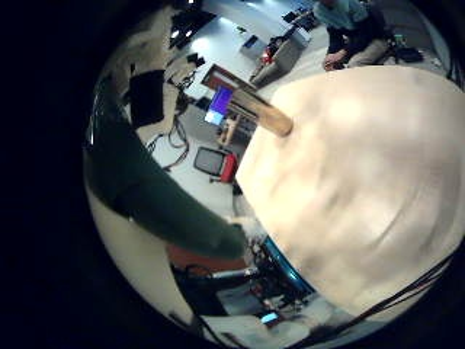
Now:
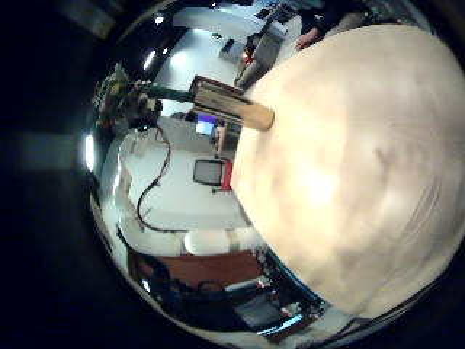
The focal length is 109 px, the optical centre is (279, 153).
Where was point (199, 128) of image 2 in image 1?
[208, 117]
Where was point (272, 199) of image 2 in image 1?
[280, 196]
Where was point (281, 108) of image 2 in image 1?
[300, 120]
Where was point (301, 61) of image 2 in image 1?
[327, 82]
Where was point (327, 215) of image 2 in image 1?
[326, 213]
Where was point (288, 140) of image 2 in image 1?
[303, 149]
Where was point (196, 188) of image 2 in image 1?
[196, 174]
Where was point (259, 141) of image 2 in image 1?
[274, 145]
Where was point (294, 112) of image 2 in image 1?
[311, 127]
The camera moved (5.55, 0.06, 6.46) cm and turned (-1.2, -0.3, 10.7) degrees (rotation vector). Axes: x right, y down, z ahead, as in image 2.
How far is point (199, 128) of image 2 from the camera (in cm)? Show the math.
Same point in image 1: (208, 117)
Lens distortion: too large to triangulate
Estimated depth ≈ 168.6 cm
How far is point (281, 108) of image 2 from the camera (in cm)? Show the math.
Same point in image 1: (300, 120)
Lens distortion: small
Corrected for the turn = (300, 120) rotated by (1.2, 0.3, -10.7) degrees = (294, 114)
Parallax in x = 294 - 281 = 13 px
Pixels from centre = 294 - 279 = 15 px
Depth = (focal length × move right - pixels from centre × move ahead) / parallax = (109 × 5.55 - 15 × 6.46) / 13 = (604.95 - 96.9) / 13 = 508.05 / 13 = 39.1 cm
